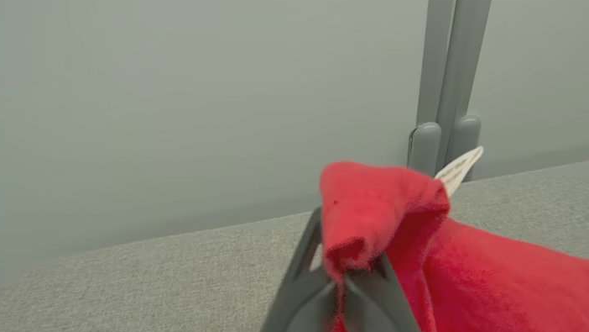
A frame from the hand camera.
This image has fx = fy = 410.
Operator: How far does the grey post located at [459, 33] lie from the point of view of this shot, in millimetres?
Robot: Maybe 474 mm.
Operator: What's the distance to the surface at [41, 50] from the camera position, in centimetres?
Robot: 43.8 cm from the camera.
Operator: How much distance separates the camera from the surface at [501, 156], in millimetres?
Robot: Roughly 598 mm.
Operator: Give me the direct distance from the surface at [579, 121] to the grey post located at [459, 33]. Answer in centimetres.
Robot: Around 26.3 cm, point to point.
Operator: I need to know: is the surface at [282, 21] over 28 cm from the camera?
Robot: yes
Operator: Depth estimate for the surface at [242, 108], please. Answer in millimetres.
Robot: It's 502 mm away.
